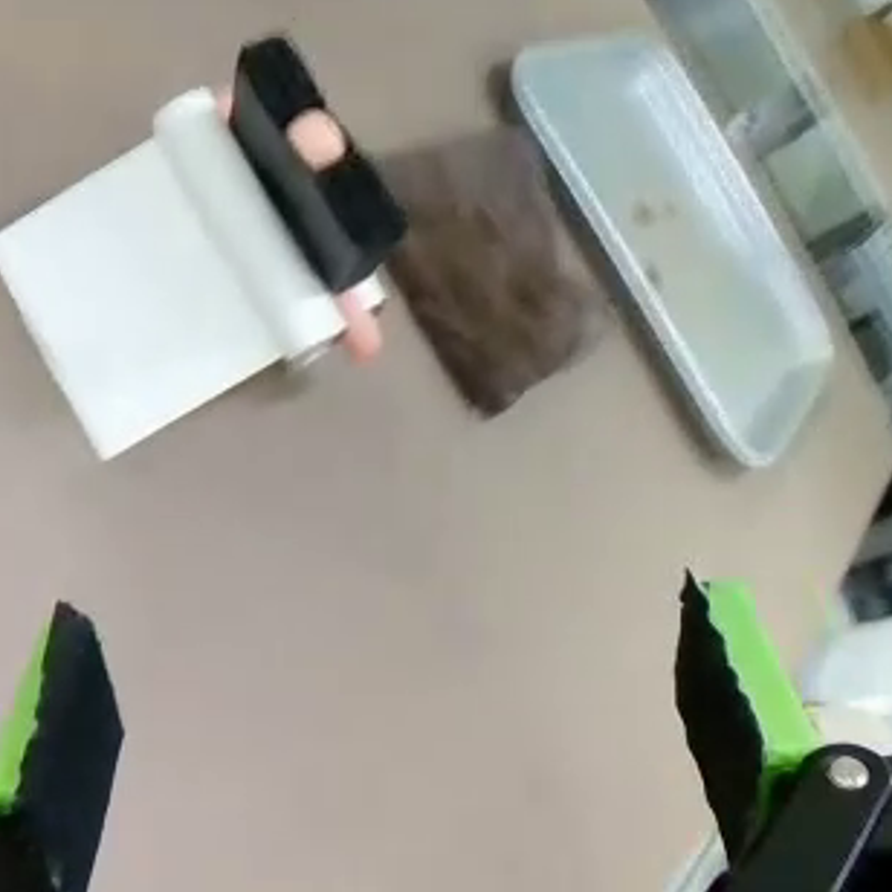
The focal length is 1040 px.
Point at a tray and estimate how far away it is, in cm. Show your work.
Location: (612, 108)
Edge pixels: (576, 42), (799, 429)
Apparent span = √((799 − 576)² + (429 − 42)²) = 447 px
Physical span ≈ 37.4 cm
Distance = focal length × physical span ÷ apparent span = 1040 × 37.4 ÷ 447 = 87.0 cm
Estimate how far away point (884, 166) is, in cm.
212.2
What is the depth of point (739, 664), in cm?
11.7
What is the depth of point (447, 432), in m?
0.55
